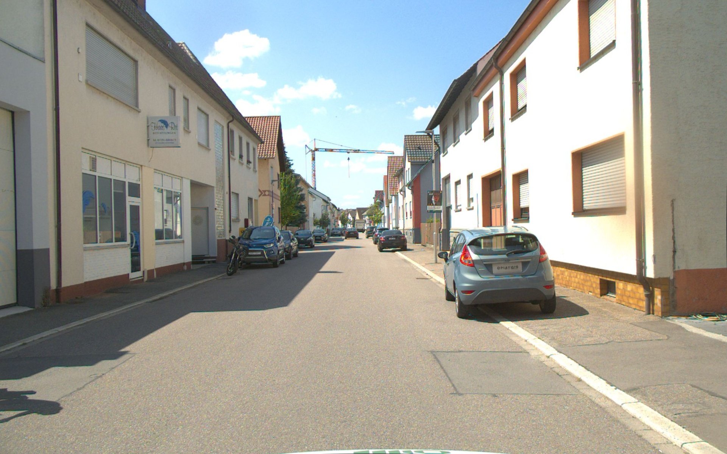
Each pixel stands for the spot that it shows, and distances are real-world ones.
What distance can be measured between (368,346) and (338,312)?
301 cm

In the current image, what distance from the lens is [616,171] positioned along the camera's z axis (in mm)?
11167

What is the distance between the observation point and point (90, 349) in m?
8.19

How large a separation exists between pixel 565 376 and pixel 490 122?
16679 millimetres

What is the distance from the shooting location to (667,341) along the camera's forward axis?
766 cm

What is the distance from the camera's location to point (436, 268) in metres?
21.9

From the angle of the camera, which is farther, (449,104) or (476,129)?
(449,104)

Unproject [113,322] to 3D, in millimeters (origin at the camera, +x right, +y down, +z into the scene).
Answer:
(-4487, 1657, 10725)

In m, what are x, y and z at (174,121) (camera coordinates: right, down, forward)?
(-6.00, -2.98, 18.79)

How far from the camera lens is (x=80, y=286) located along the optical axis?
45.5 ft

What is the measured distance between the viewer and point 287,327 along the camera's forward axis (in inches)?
367

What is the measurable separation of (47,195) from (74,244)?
1576 mm

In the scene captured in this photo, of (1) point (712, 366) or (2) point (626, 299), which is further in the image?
(2) point (626, 299)

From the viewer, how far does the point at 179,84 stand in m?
22.3

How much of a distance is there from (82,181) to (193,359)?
8.64m

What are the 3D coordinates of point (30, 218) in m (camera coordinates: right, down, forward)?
(-6.66, -0.09, 11.99)

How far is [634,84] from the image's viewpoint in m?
9.86

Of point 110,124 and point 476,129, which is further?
point 476,129

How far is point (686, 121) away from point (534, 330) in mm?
3849

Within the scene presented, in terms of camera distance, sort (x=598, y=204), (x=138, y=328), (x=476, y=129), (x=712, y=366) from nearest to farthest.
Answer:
(x=712, y=366) → (x=138, y=328) → (x=598, y=204) → (x=476, y=129)

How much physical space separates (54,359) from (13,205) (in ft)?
18.2

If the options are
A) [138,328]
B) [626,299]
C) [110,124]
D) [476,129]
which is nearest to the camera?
[138,328]

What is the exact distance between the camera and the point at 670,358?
672cm
